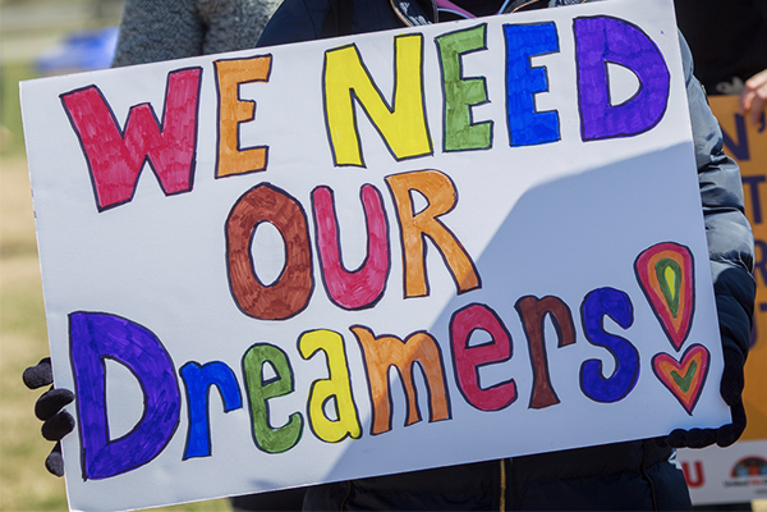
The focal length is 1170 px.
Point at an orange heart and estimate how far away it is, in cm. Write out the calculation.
Pixel: (684, 374)
Edges: (684, 352), (690, 415)
Size in the image = sqrt((690 - 684)^2 + (415 - 352)^2) = 63 px
Actual size ≈ 7.3 cm
Depth = focal length * actual size / size in the image = 1170 * 7.3 / 63 = 135.6 cm
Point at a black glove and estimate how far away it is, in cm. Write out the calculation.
Pixel: (50, 411)
Edges: (41, 360), (63, 475)
Size in the image = sqrt((63 - 41)^2 + (475 - 360)^2) = 117 px
Actual size ≈ 13.2 cm
Depth = focal length * actual size / size in the image = 1170 * 13.2 / 117 = 132.0 cm
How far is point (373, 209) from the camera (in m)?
1.36
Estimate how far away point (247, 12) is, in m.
1.69
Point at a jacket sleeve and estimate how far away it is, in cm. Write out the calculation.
Pixel: (722, 219)
Edges: (681, 37), (745, 355)
Size in the image = sqrt((745 - 681)^2 + (355 - 37)^2) = 324 px
Actual size ≈ 38.4 cm
Depth = focal length * actual size / size in the image = 1170 * 38.4 / 324 = 138.7 cm
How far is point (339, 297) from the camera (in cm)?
136.0
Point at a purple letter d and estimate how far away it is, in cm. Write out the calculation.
Pixel: (92, 392)
Edges: (110, 315), (131, 469)
Size in the image = sqrt((131 - 110)^2 + (469 - 315)^2) = 155 px
Actual size ≈ 17.8 cm
Depth = focal length * actual size / size in the image = 1170 * 17.8 / 155 = 134.4 cm
